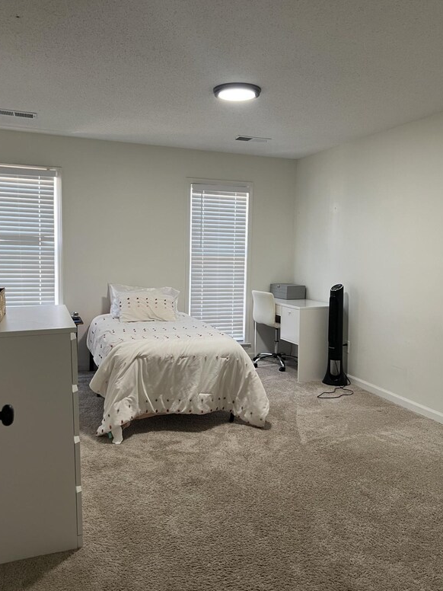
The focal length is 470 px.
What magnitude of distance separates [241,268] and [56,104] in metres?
2.96

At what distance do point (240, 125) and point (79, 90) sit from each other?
1551 millimetres

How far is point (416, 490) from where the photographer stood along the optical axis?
9.34 feet

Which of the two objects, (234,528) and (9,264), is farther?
(9,264)

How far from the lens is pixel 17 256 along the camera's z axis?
5.02m

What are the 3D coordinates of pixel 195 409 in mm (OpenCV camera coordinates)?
(-205, 888, 3695)

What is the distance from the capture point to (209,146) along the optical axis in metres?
5.46

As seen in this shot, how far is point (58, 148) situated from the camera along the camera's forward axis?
5.02 m

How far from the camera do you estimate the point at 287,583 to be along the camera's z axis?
6.69 ft

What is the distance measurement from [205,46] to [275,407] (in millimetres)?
2955

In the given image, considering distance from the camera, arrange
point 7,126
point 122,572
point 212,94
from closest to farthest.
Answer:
point 122,572
point 212,94
point 7,126

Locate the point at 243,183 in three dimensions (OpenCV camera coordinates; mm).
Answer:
(280, -1400, 5892)

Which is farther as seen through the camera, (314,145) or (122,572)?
(314,145)

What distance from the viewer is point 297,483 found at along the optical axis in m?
2.89

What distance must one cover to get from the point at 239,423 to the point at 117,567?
1.88 m

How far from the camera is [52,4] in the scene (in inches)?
90.3

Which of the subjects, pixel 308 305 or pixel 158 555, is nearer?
pixel 158 555

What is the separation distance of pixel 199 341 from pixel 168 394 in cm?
49

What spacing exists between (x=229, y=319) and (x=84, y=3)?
420 cm

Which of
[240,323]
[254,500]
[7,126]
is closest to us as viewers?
[254,500]

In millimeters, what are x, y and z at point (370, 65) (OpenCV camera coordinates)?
(935, -1442, 2969)

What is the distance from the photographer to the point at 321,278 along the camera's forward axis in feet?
18.5

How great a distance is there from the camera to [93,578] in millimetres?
2063
